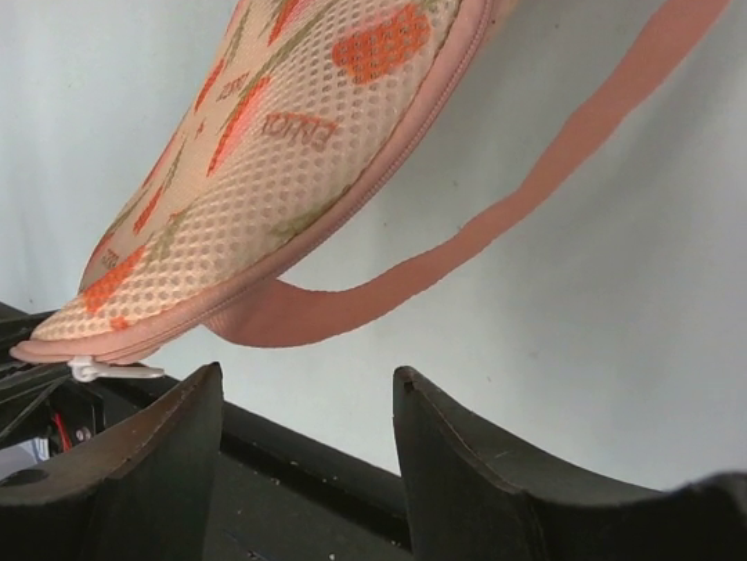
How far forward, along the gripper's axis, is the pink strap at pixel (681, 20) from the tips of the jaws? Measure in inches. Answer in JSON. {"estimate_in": 4.3}
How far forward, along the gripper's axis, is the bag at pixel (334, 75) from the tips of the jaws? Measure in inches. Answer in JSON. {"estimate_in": 1.4}
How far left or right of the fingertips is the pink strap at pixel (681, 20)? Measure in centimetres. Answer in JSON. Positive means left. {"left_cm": -12.6}
